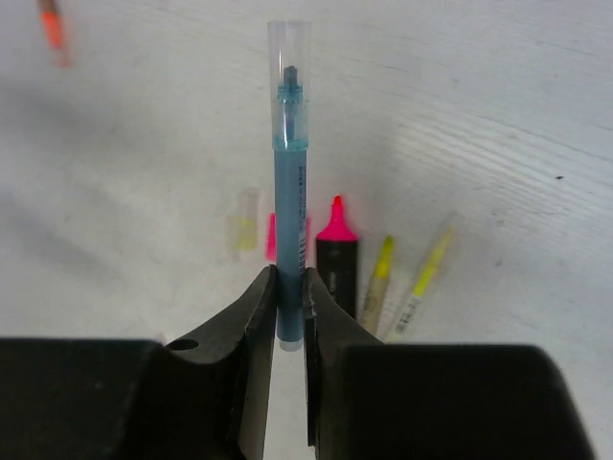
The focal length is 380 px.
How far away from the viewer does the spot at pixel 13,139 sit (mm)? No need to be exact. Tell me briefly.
Around 343 mm.
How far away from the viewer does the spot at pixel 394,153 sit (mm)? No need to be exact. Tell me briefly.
Around 226 mm.
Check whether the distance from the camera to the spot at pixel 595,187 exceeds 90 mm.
Yes
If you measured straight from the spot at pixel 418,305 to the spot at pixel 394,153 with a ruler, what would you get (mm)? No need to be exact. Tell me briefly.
Approximately 94 mm.
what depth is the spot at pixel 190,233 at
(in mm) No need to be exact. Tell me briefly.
285 mm from the camera.
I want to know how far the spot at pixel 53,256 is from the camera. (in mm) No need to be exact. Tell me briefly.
Around 343 mm.
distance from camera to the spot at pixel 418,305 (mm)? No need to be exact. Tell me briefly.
Roughly 231 mm from the viewpoint.
